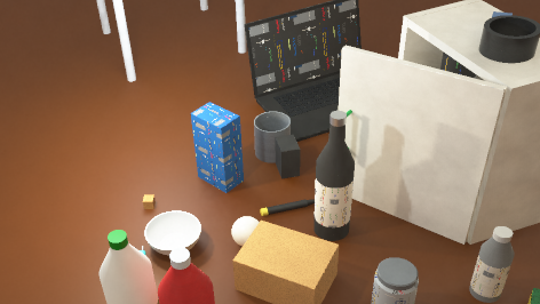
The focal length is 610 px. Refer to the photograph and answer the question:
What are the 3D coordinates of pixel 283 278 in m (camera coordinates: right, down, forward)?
(0.024, 0.237, 1.156)

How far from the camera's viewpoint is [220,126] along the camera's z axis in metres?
1.375

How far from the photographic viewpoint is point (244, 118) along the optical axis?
174.2 centimetres

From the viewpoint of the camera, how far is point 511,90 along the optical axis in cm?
112.0

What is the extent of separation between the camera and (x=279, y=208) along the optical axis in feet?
4.650

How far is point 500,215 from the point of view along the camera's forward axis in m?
1.323

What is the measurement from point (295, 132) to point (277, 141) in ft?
0.534

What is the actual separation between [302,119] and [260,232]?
1.741 feet

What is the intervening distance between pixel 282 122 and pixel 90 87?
684 mm

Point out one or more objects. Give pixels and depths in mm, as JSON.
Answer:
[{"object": "marker", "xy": [286, 207], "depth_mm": 1421}, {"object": "ball", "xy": [244, 229], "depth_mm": 1300}]

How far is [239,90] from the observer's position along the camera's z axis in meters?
1.860

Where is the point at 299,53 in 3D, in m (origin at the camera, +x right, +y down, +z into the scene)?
(0.079, -0.283, 1.814)

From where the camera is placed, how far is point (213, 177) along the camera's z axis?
1.490 m

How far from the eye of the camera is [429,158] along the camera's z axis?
4.185ft
